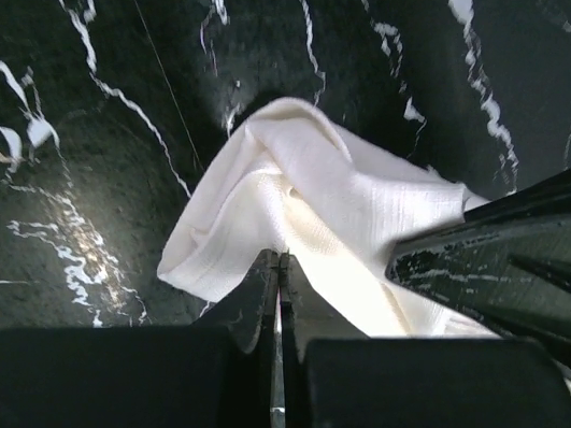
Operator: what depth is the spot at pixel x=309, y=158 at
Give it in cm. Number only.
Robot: 14.6
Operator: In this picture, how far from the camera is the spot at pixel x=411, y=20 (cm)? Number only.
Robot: 16.9
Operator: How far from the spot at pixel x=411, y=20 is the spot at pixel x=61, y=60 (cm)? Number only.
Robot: 13.4
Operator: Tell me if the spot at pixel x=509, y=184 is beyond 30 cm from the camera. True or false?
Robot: False.
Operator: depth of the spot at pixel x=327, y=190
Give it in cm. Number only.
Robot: 13.8
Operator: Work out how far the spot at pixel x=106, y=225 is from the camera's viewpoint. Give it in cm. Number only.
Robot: 16.4
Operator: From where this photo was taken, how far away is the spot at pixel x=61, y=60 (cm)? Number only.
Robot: 14.5
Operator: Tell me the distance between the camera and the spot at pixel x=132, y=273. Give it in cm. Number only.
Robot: 17.1
